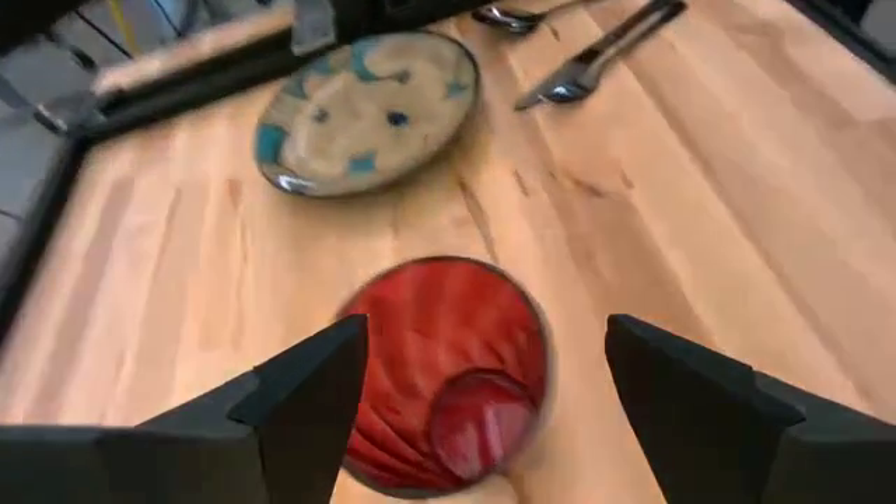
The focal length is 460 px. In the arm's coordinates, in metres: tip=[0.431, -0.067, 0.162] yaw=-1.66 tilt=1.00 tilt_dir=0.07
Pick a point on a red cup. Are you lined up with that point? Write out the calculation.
Red cup: pixel (455, 380)
Where the gripper would land if lowered straight down: (520, 402)
Gap right in the image ≈ -0.023 m
Gap up in the image ≈ 0.010 m
Image right, in the arm's axes = (cos(yaw), sin(yaw)) = (cos(-1.66), sin(-1.66)) = (-0.089, -0.996)
Image up, in the arm's axes = (-sin(yaw), cos(yaw)) = (0.996, -0.089)
Move = gap right · image right + gap up · image up = -0.023 · (-0.089, -0.996) + 0.010 · (0.996, -0.089) = (0.012, 0.022) m
Target = tip + move = (0.431, -0.067) + (0.012, 0.022) = (0.443, -0.045) m
Length of the move = √(0.012² + 0.022²) = 0.025 m
Lined up (within 0.02 m)? 0.025 ≥ 0.02, so no
